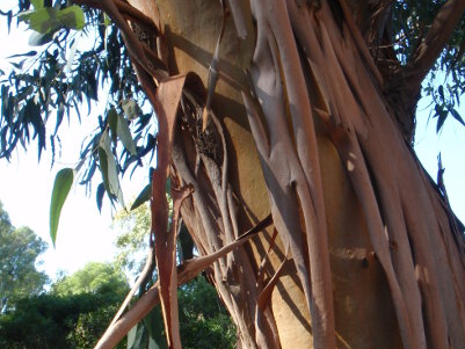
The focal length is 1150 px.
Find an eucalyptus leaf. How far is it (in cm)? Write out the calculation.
Location: (59, 198)
Opposite edges: (52, 244), (66, 168)
Span in the image = √((66 − 52)² + (244 − 168)²) = 77 px
Real span ≈ 14.5 cm
Distance = focal length × real span ÷ span in the image = 1150 × 14.5 ÷ 77 = 216.6 cm
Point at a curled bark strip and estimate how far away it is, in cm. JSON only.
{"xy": [160, 220], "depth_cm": 187.6}
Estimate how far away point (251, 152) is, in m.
2.045
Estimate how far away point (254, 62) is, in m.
2.037
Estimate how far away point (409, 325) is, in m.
1.914
